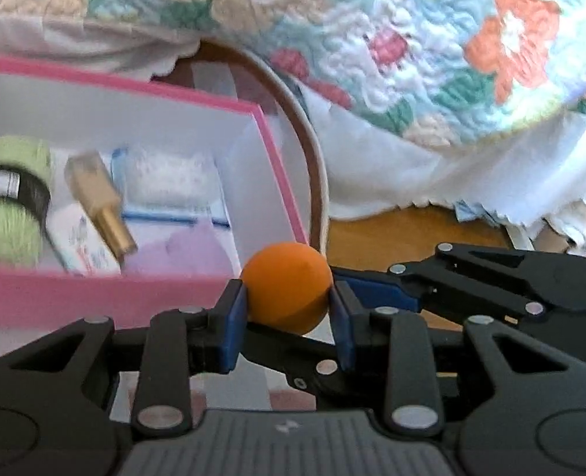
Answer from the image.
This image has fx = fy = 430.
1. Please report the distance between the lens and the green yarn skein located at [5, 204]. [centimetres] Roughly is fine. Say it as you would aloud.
twenty-six centimetres
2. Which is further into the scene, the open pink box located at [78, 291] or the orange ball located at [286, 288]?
the open pink box
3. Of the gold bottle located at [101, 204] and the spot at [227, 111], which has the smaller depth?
the gold bottle located at [101, 204]
